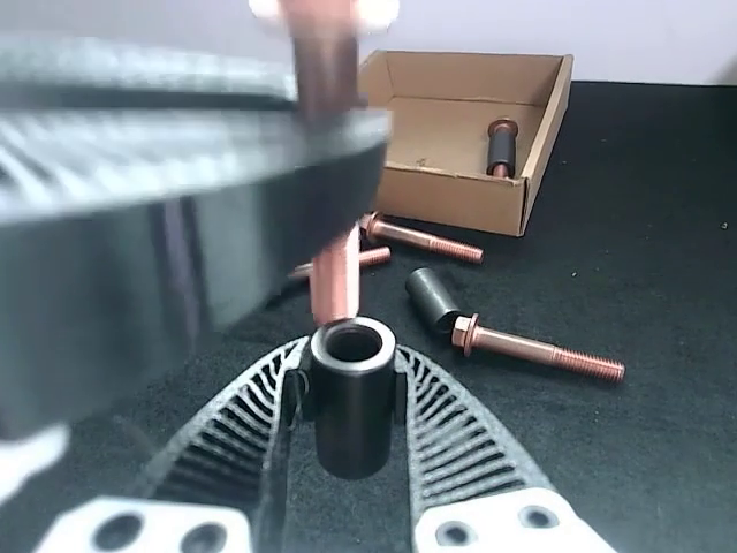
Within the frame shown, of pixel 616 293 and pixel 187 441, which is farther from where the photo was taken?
pixel 616 293

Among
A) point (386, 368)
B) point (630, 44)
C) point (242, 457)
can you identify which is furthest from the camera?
point (630, 44)

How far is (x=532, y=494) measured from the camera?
0.267 ft

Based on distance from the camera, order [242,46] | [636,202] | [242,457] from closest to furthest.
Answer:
[242,457] → [636,202] → [242,46]

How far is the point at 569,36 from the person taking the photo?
397 millimetres

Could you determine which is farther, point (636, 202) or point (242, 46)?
point (242, 46)

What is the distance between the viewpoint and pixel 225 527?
0.243 ft

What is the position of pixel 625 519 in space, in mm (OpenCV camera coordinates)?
(89, 88, 189)

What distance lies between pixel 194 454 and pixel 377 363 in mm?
43

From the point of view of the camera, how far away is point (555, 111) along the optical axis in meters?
0.31

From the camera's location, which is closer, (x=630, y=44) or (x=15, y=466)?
(x=15, y=466)

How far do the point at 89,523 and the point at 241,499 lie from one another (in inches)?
0.84

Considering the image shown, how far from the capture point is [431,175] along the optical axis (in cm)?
29.0

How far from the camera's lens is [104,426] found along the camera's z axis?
248mm

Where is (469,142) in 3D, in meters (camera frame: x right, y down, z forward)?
(0.063, -0.096, 0.371)

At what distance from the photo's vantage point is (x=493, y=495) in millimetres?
83

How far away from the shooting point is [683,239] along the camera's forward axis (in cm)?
28.4

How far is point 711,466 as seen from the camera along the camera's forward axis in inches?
7.79

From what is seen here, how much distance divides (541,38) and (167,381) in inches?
14.23

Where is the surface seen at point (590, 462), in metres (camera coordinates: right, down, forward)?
(0.082, 0.073, 0.205)

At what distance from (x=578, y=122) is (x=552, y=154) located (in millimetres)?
47

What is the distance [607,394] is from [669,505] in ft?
0.16

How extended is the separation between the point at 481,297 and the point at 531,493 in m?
0.20
